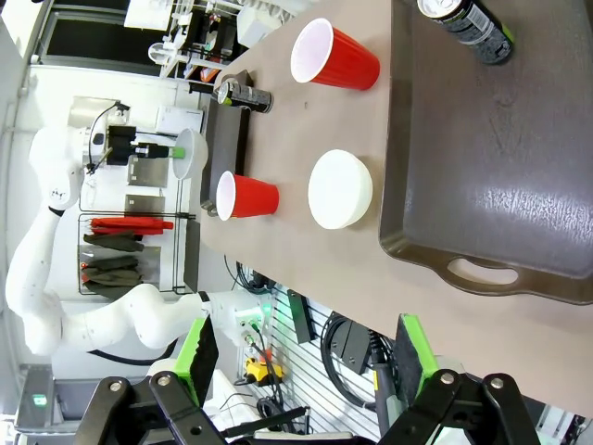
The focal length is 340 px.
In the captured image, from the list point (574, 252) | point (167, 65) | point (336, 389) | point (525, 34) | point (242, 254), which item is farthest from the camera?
point (167, 65)

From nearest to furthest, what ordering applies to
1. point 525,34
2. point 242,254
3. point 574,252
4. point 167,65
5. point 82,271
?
point 574,252 → point 525,34 → point 242,254 → point 167,65 → point 82,271

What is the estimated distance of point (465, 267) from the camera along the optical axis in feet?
1.110

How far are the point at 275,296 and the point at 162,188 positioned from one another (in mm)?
3066

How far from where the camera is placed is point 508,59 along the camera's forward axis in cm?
28.0

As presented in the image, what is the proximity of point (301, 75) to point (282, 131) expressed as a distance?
0.756 feet

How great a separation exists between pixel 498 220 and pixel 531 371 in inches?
6.43

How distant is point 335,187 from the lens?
46.3 cm

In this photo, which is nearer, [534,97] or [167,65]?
[534,97]

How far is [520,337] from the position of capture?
0.278m

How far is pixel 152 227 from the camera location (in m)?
3.562

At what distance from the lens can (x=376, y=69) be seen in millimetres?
447

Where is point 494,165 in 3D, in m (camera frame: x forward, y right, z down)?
(0.308, 0.208, -0.068)

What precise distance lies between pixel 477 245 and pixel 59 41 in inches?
144.79

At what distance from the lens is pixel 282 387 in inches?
36.57

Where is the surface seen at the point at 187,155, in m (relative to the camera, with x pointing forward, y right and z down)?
(0.685, -0.235, -0.160)

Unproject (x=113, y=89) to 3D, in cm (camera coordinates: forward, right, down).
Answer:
(283.0, -184.9, -141.2)

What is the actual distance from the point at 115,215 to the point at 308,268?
3.401 metres

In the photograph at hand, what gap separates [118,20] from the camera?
100.99 inches

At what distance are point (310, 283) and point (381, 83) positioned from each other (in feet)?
1.145

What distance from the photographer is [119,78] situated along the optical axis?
2.827 m

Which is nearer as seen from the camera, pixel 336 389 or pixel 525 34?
pixel 525 34

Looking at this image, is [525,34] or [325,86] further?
[325,86]
